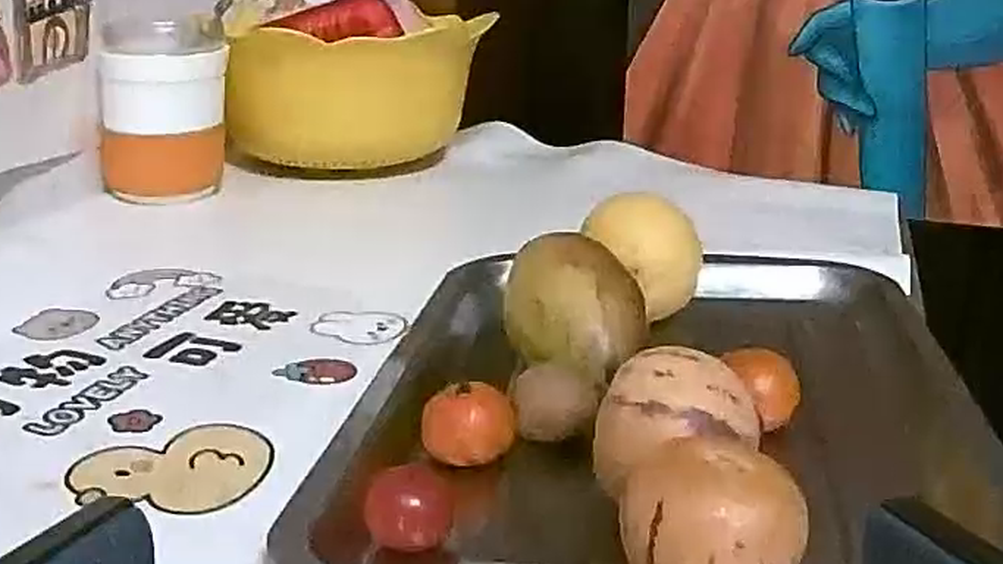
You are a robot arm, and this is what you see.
How far from the camera would you say the yellow bowl is (centimetres)? Number only. 69.7
Can you estimate how wide the tomato actually is (centimetres)? Number only. 2.4
The metal tray vs the tomato, which is nearer the lens? tomato
